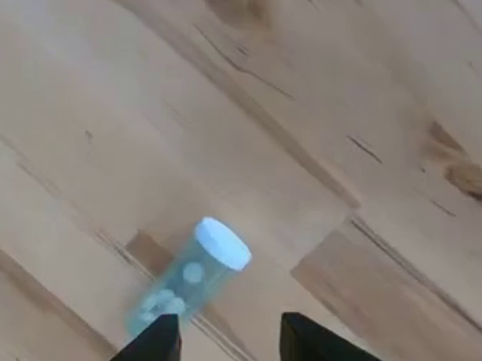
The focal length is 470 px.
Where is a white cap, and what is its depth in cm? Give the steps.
Location: (222, 244)
Edge pixels: (200, 222), (244, 266)
Size in the image = √((244 − 200)² + (266 − 222)²) = 62 px
Real size ≈ 2.8 cm
Depth = focal length × real size / size in the image = 470 × 2.8 / 62 = 21.2 cm
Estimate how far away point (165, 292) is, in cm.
22.0
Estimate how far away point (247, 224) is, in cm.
21.0
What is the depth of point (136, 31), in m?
0.192
